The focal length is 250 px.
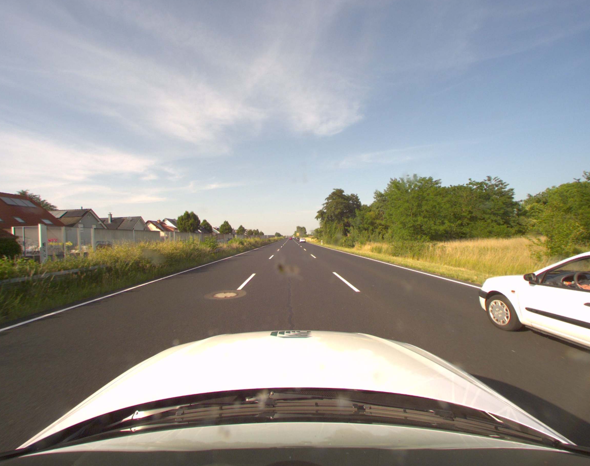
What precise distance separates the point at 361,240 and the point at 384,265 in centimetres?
2539

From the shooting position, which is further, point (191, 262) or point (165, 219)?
point (165, 219)

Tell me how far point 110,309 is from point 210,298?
2163mm

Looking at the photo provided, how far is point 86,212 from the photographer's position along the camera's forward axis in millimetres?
42705

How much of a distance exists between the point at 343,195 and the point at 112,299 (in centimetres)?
4859

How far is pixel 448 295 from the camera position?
6.48 m

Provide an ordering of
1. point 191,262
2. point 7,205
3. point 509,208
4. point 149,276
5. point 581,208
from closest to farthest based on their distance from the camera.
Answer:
point 149,276, point 191,262, point 581,208, point 7,205, point 509,208

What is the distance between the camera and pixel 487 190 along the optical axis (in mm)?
48358

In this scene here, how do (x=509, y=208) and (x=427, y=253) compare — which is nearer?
(x=427, y=253)

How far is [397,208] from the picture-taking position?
112 ft

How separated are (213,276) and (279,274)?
8.93 feet

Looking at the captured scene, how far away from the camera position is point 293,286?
24.6ft

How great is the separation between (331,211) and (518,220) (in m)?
33.6

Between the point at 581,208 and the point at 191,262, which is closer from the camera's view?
the point at 191,262

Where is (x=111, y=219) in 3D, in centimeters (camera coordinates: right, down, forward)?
(-4297, -302, 5668)

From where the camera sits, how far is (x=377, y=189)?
164 feet

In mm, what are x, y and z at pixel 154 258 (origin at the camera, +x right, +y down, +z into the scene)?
(-6171, 1113, 10650)

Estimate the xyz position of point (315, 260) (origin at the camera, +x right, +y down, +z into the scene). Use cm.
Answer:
(136, 186, 1706)

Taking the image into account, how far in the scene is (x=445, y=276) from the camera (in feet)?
31.7

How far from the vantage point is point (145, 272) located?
9.90m

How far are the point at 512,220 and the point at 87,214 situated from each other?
77.7 meters

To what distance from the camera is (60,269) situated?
695 centimetres

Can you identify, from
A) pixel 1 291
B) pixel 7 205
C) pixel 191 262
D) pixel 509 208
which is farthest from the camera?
pixel 509 208
